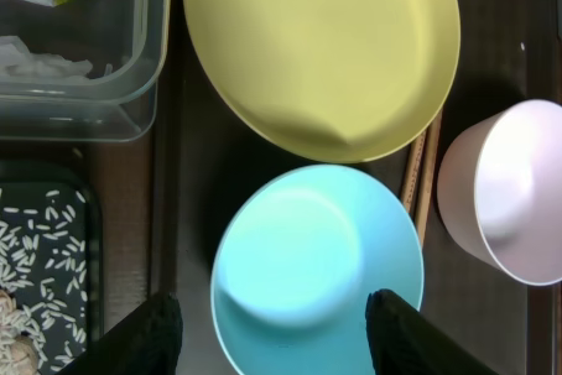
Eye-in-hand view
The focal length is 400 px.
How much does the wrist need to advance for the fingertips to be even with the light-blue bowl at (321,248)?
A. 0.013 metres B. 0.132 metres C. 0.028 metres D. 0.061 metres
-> B
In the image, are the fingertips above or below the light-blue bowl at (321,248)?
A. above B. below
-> B
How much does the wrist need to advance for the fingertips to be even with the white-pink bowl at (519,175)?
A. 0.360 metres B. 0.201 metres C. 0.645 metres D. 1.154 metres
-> B
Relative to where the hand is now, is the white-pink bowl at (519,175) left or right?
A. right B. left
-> A
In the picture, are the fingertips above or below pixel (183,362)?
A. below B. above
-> B
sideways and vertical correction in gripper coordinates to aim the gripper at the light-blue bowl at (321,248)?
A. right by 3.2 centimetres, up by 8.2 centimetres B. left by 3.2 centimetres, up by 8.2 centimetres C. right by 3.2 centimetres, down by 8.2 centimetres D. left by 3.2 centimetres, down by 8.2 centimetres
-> C
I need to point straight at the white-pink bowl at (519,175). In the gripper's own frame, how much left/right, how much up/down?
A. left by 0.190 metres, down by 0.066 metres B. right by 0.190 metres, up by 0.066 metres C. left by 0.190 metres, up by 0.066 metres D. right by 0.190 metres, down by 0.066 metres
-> D
